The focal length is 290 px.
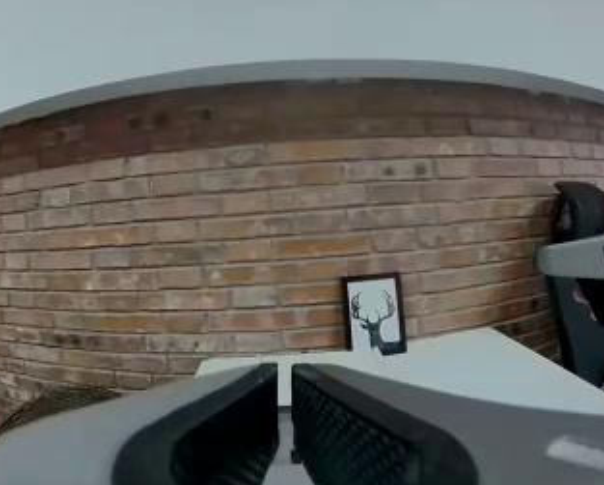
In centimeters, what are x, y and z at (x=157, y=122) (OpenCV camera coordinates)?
(-36.9, -30.6, 65.7)

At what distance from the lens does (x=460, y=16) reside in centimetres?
53.8

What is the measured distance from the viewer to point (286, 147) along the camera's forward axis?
0.687 m

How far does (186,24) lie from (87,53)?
0.816 feet

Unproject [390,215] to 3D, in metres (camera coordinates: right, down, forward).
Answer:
(0.225, -0.067, 0.720)

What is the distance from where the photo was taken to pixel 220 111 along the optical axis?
66.6cm

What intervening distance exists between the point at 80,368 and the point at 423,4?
133.8 cm

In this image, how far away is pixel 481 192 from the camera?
73.2 cm

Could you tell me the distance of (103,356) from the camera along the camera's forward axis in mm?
704

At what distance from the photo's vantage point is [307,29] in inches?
20.64

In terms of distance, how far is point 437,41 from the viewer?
543mm

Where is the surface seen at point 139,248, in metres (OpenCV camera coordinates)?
(-0.415, 0.019, 0.685)

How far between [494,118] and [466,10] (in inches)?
12.26

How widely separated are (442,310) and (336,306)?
0.979ft

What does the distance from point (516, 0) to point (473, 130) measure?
15.37 inches

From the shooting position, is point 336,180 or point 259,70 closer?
point 259,70

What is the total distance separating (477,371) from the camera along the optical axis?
56.7 cm

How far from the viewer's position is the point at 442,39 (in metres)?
0.544

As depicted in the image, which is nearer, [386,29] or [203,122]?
[386,29]

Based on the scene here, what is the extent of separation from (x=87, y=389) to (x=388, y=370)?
839 millimetres
